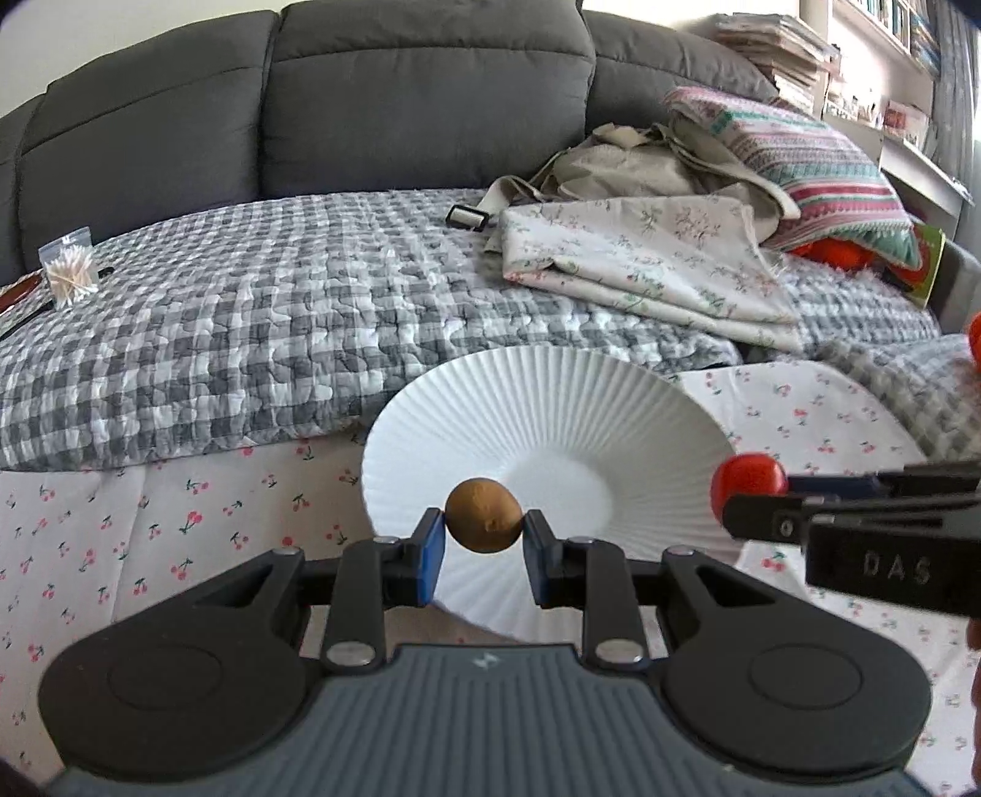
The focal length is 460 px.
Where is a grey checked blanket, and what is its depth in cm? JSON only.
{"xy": [281, 319], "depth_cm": 30.7}
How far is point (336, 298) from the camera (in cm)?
32.8
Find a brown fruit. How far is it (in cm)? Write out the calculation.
Pixel: (485, 515)
Edges: (454, 488), (511, 544)
Apparent size = sqrt((511 - 454)**2 + (544 - 488)**2) = 80 px
Actual size ~ 2.6 cm
Distance from the camera = focal length * actual size / apparent size = 460 * 2.6 / 80 = 14.9 cm
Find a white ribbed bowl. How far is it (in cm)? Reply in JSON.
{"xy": [598, 444], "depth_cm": 29.0}
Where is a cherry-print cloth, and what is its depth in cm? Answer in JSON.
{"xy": [189, 530], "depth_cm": 23.4}
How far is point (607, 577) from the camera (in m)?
0.09
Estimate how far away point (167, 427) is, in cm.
26.5
